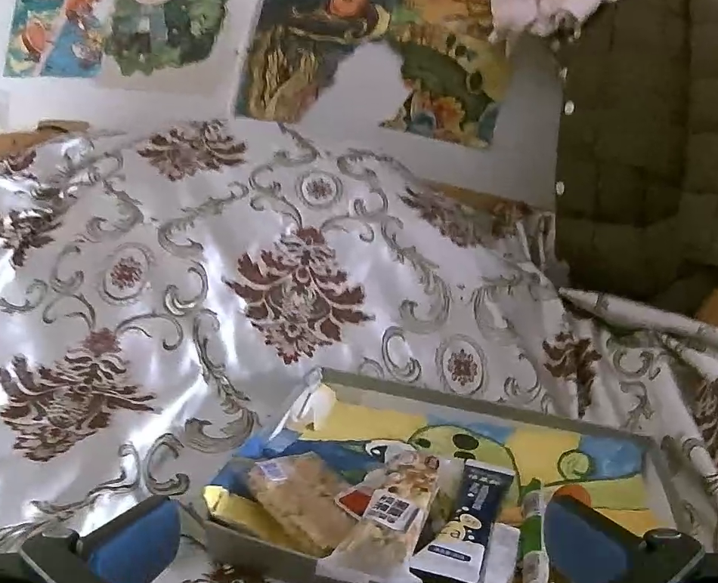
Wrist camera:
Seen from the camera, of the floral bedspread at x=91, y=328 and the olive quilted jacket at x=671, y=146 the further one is the olive quilted jacket.
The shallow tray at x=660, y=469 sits 458 millimetres from the camera.
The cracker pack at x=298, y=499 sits 370 millimetres from the camera.
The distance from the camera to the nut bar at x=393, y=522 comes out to 316 millimetres.
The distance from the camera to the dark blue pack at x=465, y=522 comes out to 364 millimetres.
